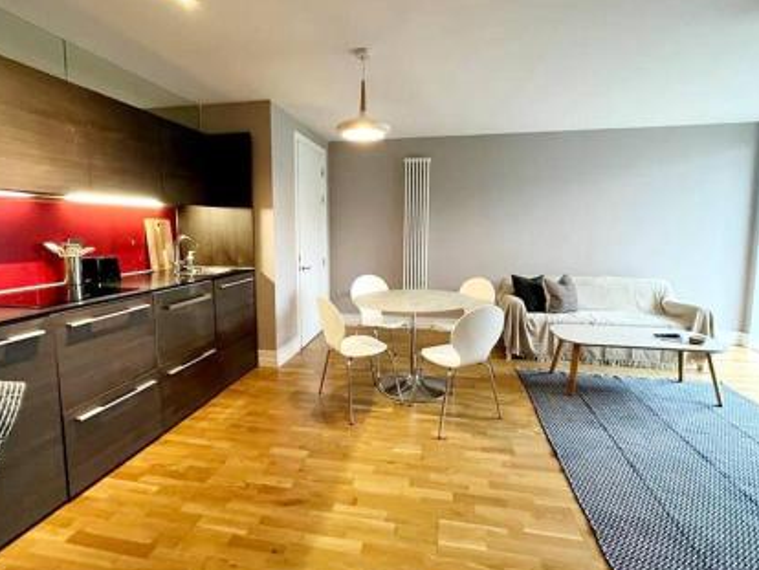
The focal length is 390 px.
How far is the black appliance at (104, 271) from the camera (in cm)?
249.8
